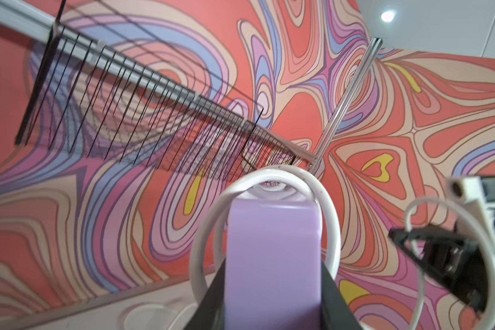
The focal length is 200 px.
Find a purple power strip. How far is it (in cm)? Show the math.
Location: (273, 280)
Edges: (225, 264), (320, 265)
Size in pixels = √((320 − 225)² + (265 − 264)²) = 95 px
Physical size ≈ 3.5 cm
Depth = focal length × physical size ÷ size in pixels = 200 × 3.5 ÷ 95 = 7.4 cm
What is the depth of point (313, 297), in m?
0.073
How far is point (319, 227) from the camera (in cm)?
7.7
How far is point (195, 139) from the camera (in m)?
0.474
